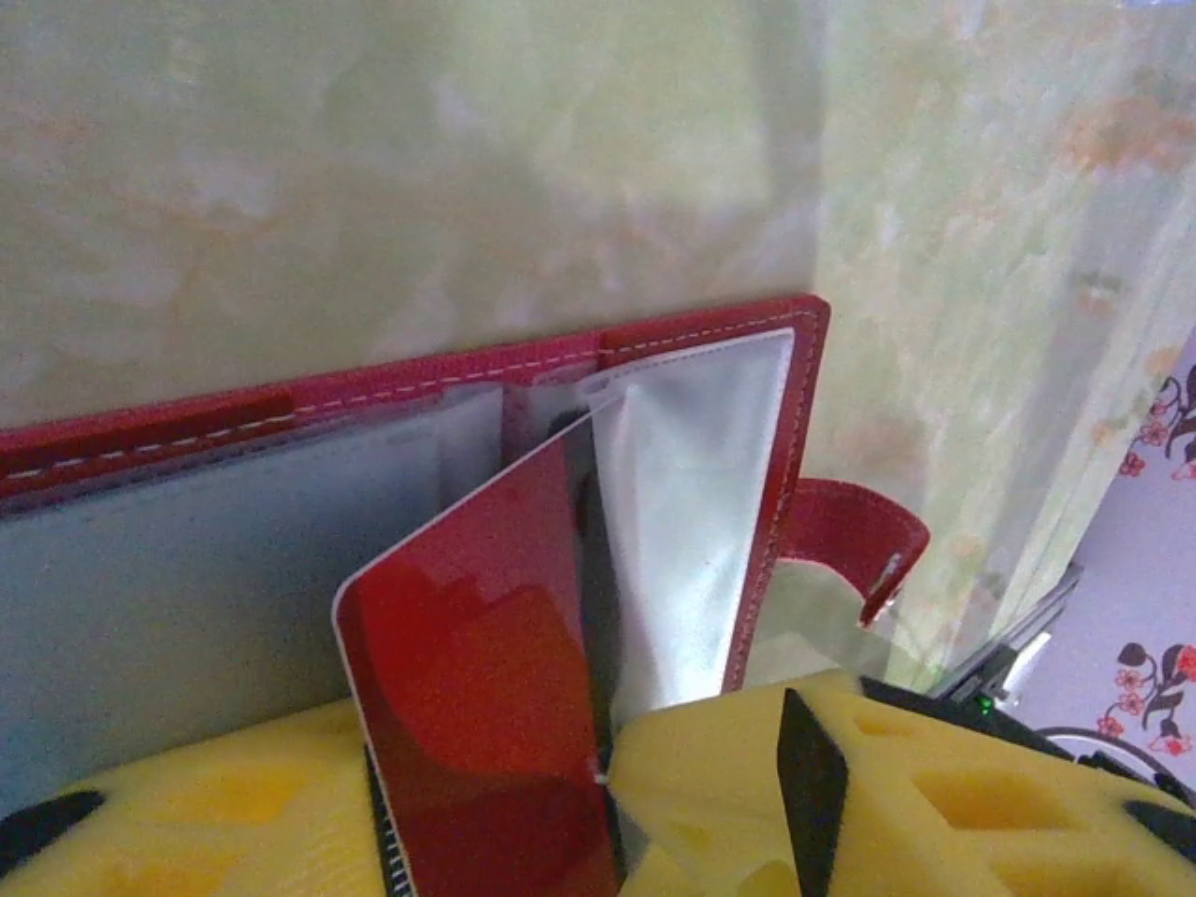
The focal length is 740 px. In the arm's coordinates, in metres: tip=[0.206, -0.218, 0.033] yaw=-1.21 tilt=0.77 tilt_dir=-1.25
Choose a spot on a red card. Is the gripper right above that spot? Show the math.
Red card: at (477, 692)
Going straight down, the gripper lands at: (571, 649)
Error right in the picture ≈ -0.017 m
Error up in the picture ≈ 0.008 m, ignoring height (the point only appears below the landing spot because of the viewpoint)
Picture right, in the arm's axes = (cos(yaw), sin(yaw)) = (cos(-1.21), sin(-1.21)) = (0.353, -0.936)
Picture up, in the arm's axes = (-sin(yaw), cos(yaw)) = (0.936, 0.353)
Move = error right × picture right + error up × picture up = -0.017 × (0.353, -0.936) + 0.008 × (0.936, 0.353) = (0.001, 0.019) m
Target = tip + move = (0.206, -0.218) + (0.001, 0.019) = (0.207, -0.199) m
Length of the move = √(0.001² + 0.019²) = 0.019 m
Lined up (within 0.02 m)? 0.019 < 0.02, so yes
